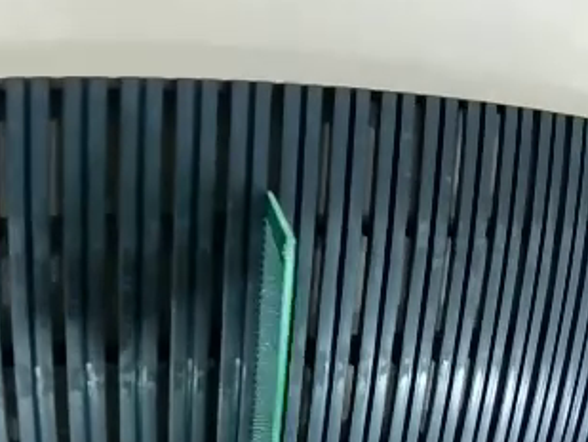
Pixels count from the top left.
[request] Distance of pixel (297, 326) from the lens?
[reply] Its depth is about 214 mm.
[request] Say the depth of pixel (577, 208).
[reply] It's 245 mm away.
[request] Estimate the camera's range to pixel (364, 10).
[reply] Somewhere near 227 mm.
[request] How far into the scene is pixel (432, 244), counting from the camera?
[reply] Roughly 225 mm from the viewpoint.
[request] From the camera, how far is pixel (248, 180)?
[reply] It's 203 mm away.
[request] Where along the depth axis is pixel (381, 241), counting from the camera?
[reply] That's 218 mm.
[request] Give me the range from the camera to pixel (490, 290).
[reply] 236 mm from the camera.
